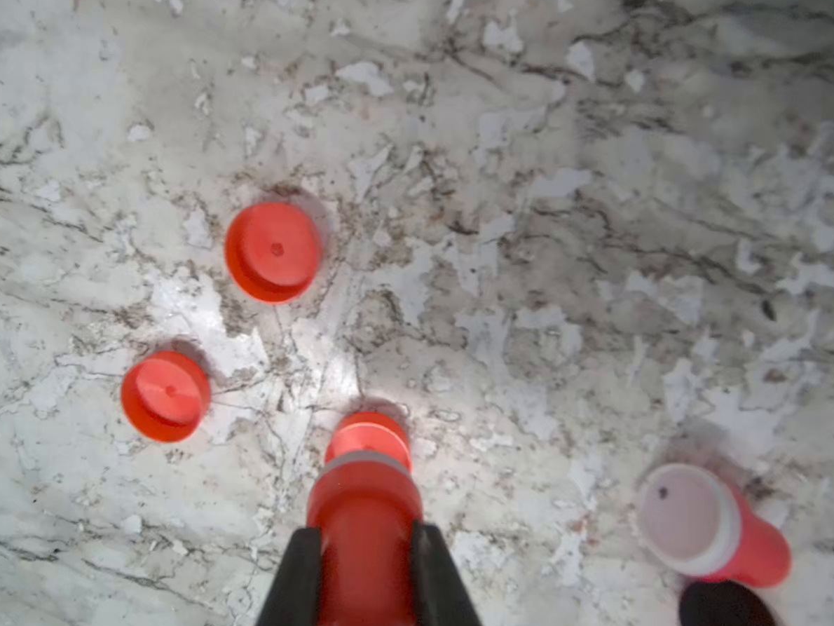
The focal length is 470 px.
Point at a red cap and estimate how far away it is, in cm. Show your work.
Position in the image: (272, 247)
Endpoints: (272, 202), (272, 303)
Apparent span = 303 - 202 = 101 px
Actual span ≈ 2.7 cm
Distance = focal length · actual span / apparent span = 470 · 2.7 / 101 = 12.6 cm
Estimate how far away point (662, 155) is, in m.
0.12
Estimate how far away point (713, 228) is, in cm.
12.2
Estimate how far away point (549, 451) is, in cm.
14.4
